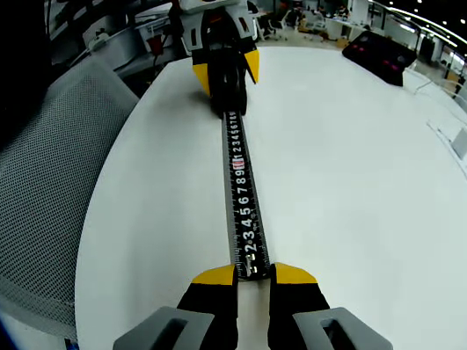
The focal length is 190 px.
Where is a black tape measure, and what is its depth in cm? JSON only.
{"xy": [251, 258], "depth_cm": 12.0}
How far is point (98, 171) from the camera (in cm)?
22.7
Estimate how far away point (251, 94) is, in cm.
27.5
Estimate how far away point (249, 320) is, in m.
0.10
